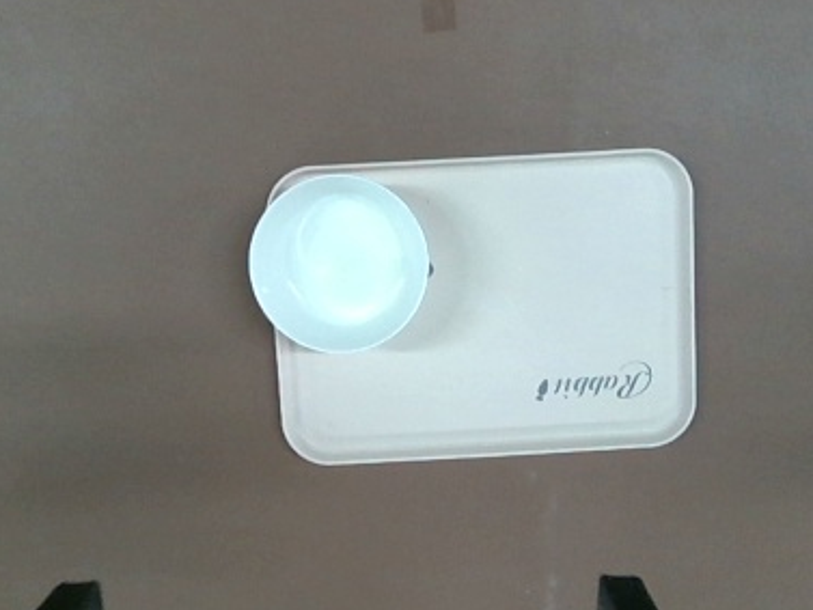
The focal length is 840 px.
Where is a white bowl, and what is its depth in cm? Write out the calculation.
Pixel: (337, 253)
Opposite edges: (251, 264), (428, 264)
Span in pixels = 428 - 251 = 177 px
Physical span: about 12.0 cm
Depth = focal length * physical span / span in pixels = 840 * 12.0 / 177 = 56.9 cm
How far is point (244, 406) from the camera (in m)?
0.62
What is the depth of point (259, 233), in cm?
56.1
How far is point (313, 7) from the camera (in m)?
0.59
